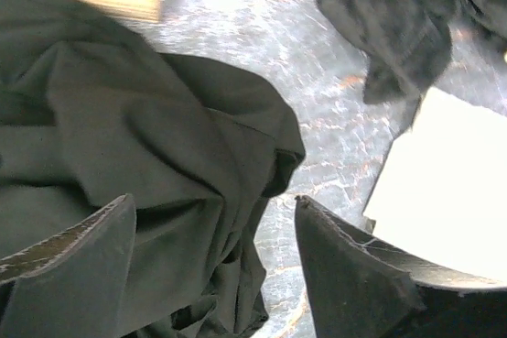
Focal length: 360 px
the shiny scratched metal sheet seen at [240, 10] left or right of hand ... right
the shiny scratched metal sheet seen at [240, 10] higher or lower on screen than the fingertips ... higher
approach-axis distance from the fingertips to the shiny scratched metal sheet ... 25.6 cm
